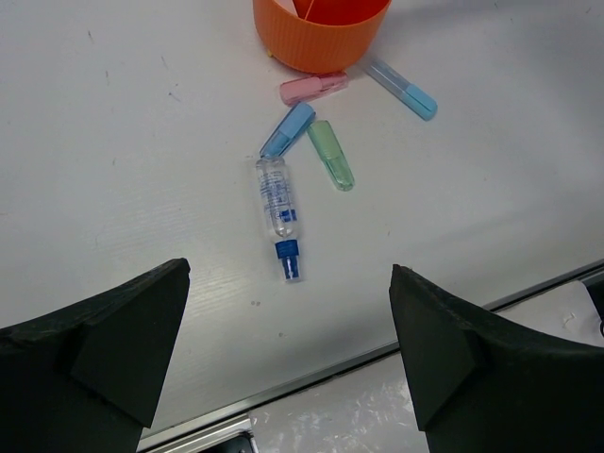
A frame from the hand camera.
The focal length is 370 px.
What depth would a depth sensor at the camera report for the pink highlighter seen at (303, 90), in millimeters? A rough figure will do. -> Roughly 428 mm
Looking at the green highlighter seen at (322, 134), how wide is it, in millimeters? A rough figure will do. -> Roughly 26 mm
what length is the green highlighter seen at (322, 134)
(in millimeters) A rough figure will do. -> Roughly 87 mm
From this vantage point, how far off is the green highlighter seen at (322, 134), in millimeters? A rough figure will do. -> Roughly 417 mm
